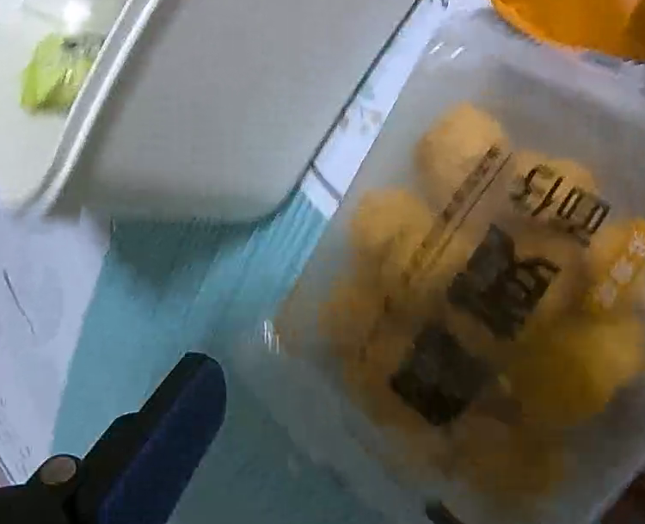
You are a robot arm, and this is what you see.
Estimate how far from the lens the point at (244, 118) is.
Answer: 126 millimeters
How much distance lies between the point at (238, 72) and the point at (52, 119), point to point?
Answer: 83 millimeters
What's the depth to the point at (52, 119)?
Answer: 156 millimeters
